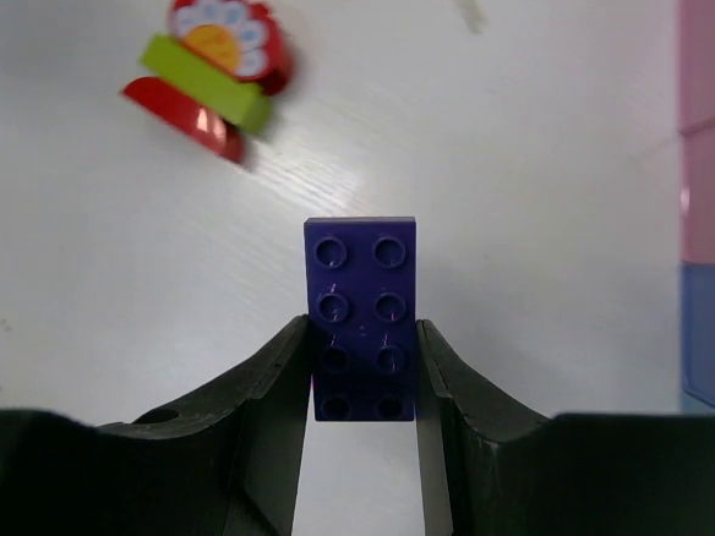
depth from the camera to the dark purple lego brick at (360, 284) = 13.4 cm
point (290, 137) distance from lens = 28.2 cm
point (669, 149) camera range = 26.4 cm
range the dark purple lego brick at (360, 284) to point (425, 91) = 18.0 cm
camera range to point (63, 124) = 29.3 cm
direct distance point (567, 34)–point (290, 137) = 16.9 cm
